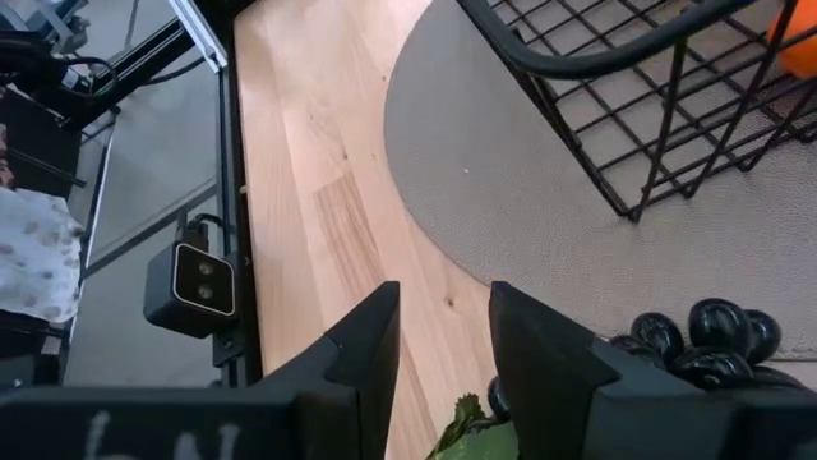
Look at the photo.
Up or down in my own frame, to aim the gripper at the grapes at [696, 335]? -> down
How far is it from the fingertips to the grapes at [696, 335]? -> 3.5 inches
